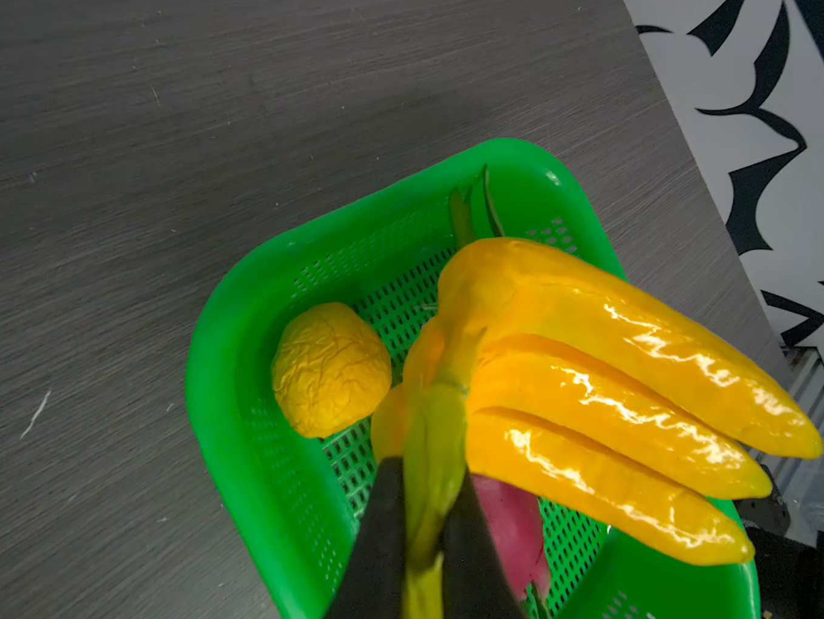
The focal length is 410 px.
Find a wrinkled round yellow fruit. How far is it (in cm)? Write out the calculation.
Location: (332, 362)
Edges: (299, 316), (357, 421)
Span in pixels = √((357 - 299)² + (421 - 316)²) = 120 px
True span ≈ 6.4 cm
Depth = focal length × true span / span in pixels = 410 × 6.4 / 120 = 21.9 cm
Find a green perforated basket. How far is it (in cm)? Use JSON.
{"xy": [259, 471], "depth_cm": 17.6}
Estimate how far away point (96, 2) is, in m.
0.27
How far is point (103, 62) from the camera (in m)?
0.26
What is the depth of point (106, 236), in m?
0.24
